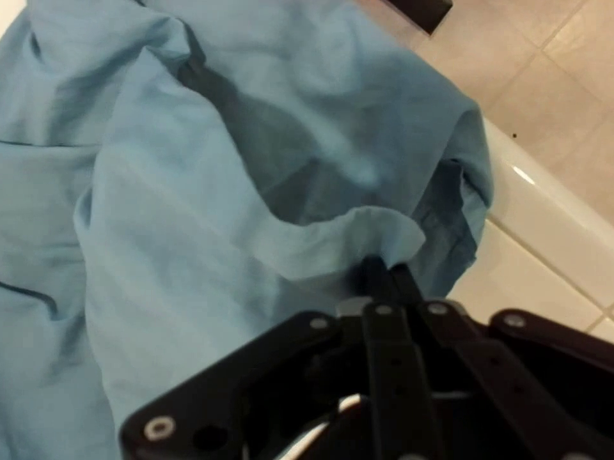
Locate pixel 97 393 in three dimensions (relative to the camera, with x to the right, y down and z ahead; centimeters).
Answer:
(-14.4, 11.2, 32.1)

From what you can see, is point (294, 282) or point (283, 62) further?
point (283, 62)

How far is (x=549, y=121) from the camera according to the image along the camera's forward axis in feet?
4.11

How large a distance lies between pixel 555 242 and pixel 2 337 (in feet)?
1.20

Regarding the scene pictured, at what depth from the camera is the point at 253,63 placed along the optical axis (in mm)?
270

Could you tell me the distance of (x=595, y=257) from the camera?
28.8 cm

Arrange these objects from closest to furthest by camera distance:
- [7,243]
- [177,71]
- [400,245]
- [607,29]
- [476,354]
[476,354], [400,245], [177,71], [7,243], [607,29]

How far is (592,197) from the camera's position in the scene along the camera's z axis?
4.268ft

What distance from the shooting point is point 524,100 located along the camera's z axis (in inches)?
48.88

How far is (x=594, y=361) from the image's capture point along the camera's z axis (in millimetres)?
104

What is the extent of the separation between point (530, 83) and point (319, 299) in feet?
4.18

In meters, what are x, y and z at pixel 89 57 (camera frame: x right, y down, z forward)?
(-0.122, -0.097, 0.264)

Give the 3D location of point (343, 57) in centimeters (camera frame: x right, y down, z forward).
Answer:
(2.0, -9.4, 25.6)

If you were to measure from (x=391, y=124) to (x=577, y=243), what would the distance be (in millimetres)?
140

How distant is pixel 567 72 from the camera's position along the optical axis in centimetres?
121.4

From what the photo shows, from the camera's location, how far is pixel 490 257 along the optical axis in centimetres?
29.4

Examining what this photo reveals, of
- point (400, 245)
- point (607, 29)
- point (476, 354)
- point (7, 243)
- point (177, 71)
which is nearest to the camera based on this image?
point (476, 354)

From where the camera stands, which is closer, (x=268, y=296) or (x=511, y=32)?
(x=268, y=296)

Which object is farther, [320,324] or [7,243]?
[7,243]

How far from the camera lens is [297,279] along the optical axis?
0.17 metres

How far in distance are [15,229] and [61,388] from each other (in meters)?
0.11

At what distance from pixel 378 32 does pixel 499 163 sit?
0.10m

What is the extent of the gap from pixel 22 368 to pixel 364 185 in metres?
0.27
